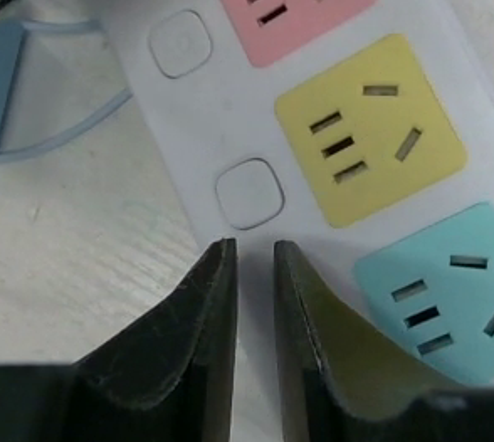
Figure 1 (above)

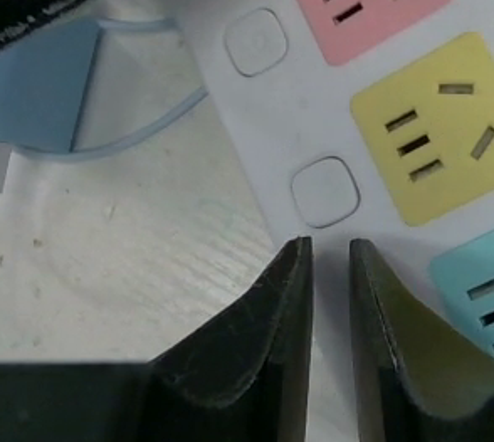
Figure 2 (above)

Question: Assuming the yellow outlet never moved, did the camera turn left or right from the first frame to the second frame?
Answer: left

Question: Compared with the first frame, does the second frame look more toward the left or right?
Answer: left

